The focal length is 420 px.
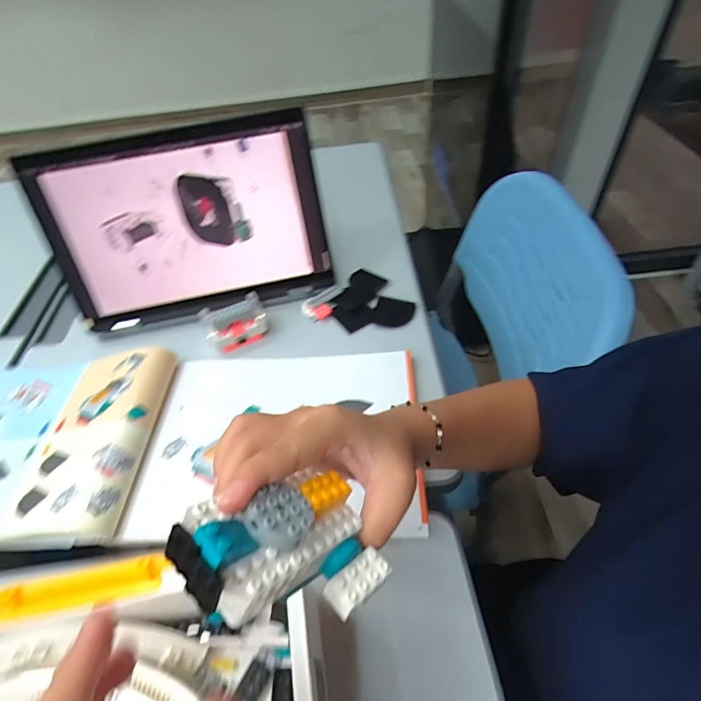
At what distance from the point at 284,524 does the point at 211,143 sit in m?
0.418

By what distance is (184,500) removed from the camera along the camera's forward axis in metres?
0.369

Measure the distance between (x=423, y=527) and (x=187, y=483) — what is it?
0.209m

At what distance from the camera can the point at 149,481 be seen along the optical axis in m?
0.385

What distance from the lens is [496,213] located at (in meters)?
0.673

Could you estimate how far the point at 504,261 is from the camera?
2.202 ft

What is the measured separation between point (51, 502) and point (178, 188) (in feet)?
1.076

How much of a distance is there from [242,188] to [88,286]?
211mm

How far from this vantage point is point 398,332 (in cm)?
49.3

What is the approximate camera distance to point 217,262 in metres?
0.504

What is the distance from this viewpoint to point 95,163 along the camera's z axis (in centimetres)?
44.2

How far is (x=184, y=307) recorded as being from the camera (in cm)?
52.5

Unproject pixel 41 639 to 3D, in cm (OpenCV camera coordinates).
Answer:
(-18.9, 17.7, 25.9)

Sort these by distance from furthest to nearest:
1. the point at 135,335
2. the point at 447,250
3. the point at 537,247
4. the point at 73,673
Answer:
1. the point at 447,250
2. the point at 537,247
3. the point at 135,335
4. the point at 73,673

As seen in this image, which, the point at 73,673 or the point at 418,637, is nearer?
the point at 73,673

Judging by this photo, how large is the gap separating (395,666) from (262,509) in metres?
0.195

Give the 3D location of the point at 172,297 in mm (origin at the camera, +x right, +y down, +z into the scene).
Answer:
(-217, -65, 514)

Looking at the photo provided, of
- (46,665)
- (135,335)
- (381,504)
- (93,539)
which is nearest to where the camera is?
(381,504)

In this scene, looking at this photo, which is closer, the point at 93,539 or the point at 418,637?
the point at 418,637

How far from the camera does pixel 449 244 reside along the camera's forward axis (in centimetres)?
138.4

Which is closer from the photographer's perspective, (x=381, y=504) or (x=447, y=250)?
(x=381, y=504)

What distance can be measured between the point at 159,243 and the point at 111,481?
0.860ft

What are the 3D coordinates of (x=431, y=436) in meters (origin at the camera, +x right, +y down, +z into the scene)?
(0.057, 0.060, 0.297)
